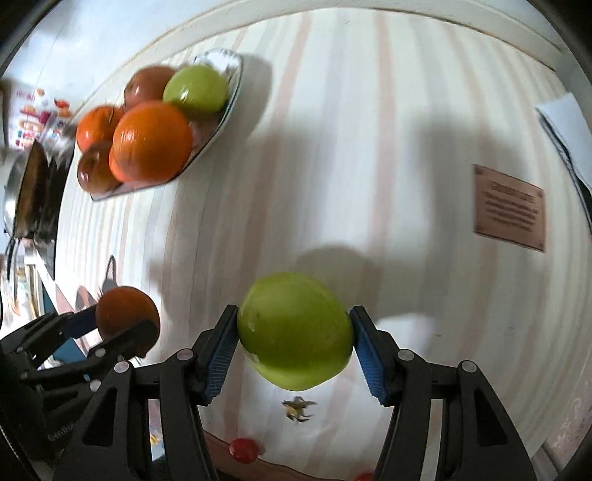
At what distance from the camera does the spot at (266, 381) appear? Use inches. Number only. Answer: 5.9
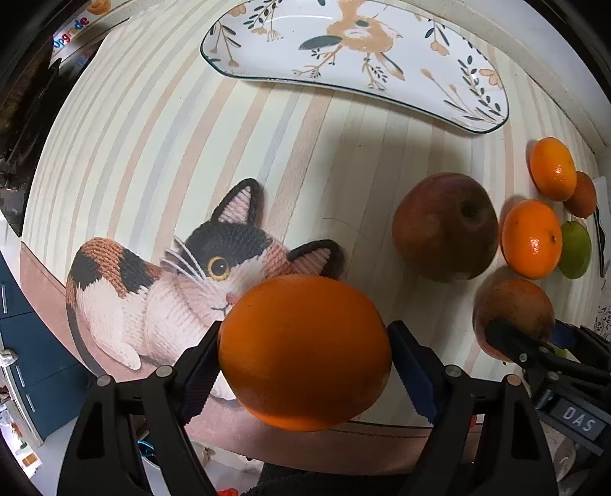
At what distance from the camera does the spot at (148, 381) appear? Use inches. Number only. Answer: 2.3
